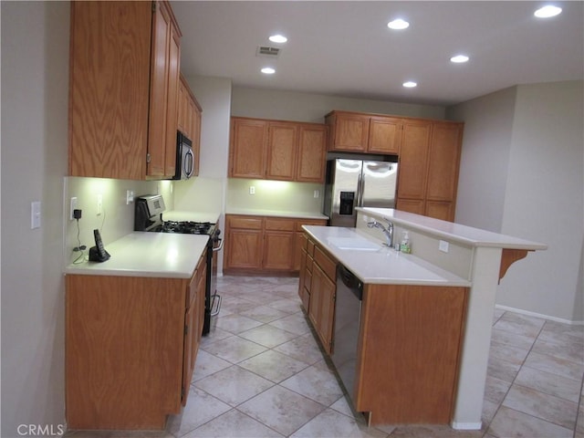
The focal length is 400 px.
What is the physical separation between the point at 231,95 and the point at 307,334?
138 inches

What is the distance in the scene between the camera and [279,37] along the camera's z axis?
11.6 ft

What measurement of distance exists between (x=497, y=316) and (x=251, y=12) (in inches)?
159

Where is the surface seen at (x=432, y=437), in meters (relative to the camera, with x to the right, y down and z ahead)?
(0.79, 1.22, 2.21)

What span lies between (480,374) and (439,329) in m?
0.36

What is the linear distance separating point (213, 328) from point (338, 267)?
148cm

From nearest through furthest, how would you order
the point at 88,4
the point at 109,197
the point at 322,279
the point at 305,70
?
the point at 88,4 < the point at 109,197 < the point at 322,279 < the point at 305,70

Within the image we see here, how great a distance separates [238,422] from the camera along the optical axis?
2232 millimetres

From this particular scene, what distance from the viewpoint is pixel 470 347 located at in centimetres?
224

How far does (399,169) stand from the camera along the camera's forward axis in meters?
5.68

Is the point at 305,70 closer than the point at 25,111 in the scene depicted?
No

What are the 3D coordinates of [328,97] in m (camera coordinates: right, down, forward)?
(0.54, -1.79, 5.82)

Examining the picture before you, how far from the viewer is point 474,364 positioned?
2.25m

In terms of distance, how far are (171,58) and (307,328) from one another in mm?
2527

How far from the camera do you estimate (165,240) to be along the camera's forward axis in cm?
298

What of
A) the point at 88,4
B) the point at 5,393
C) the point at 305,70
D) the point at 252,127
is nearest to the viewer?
the point at 5,393

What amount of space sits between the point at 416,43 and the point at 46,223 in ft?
10.6

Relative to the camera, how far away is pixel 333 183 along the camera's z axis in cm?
536

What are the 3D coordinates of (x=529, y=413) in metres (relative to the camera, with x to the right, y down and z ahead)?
(1.53, 1.25, 2.54)

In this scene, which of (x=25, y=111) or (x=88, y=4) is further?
(x=88, y=4)

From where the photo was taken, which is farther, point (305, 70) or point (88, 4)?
point (305, 70)

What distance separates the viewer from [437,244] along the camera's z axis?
257cm

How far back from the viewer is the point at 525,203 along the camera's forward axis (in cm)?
459
